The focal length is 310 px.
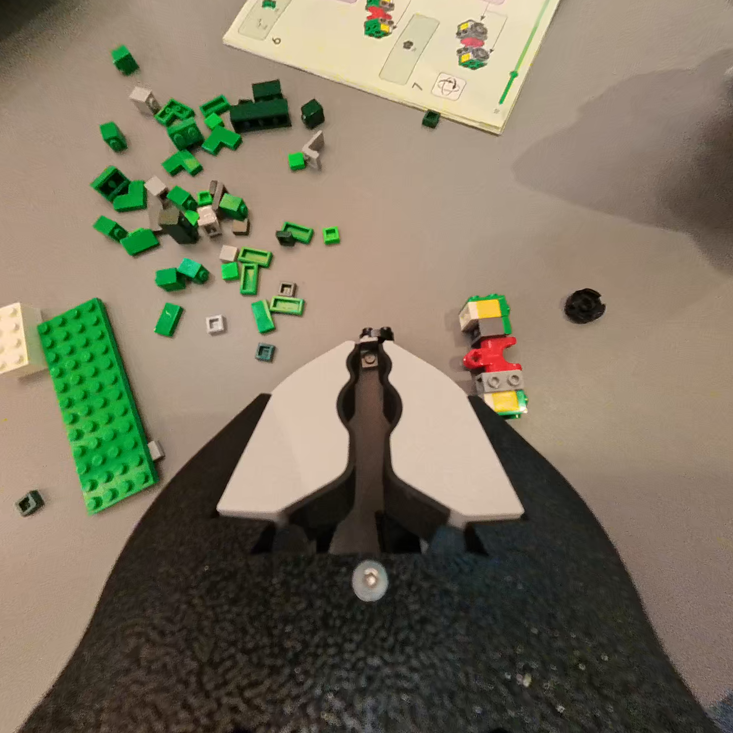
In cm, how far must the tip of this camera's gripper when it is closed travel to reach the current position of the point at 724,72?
25.4

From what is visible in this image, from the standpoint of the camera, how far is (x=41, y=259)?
0.16m

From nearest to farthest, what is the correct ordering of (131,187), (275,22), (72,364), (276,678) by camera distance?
(276,678)
(72,364)
(131,187)
(275,22)

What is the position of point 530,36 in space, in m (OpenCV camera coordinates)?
(0.096, -0.193, 0.180)

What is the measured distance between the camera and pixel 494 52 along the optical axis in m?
0.18

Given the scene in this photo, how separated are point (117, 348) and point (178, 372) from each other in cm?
3.1

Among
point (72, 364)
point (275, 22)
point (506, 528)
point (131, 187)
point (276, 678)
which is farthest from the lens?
point (275, 22)

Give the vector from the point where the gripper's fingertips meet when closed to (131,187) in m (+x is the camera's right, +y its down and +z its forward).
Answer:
(-0.126, -0.086, 0.020)

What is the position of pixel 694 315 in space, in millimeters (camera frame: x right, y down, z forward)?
(155, -24, 146)

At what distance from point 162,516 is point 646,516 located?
0.18m

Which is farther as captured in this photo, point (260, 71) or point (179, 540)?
point (260, 71)

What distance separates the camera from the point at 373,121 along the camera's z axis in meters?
0.17

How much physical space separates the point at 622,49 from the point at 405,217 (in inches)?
6.53

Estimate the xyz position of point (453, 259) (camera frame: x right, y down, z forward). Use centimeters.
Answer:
(4.4, -5.4, 15.6)

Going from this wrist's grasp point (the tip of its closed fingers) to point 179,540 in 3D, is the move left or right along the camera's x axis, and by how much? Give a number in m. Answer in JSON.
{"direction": "left", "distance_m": 0.036}

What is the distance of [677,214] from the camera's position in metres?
0.16

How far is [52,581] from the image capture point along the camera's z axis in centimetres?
13.1

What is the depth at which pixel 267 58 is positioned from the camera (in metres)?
0.18

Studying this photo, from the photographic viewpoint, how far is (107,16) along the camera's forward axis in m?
0.19

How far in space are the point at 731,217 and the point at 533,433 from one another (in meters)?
0.15

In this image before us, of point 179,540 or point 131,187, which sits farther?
point 131,187

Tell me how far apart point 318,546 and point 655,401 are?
163 mm

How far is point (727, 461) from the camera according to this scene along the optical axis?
0.434 ft

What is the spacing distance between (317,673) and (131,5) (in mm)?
342

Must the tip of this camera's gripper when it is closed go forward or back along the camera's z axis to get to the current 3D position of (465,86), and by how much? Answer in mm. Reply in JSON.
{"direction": "forward", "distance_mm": 30}

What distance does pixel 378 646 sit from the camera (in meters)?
0.04

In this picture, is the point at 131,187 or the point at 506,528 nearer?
the point at 506,528
